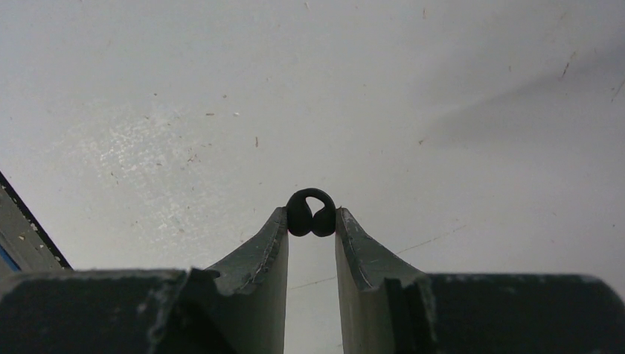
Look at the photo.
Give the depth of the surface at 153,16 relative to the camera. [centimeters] Maybe 20.4 centimeters.
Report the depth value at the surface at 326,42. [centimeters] Somewhere near 18.7 centimeters.
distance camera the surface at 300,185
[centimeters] I'd say 22.5 centimeters.
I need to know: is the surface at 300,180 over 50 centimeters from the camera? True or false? false
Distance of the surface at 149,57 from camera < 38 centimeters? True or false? true
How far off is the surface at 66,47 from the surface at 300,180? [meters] Roughly 0.191 meters in a straight line.
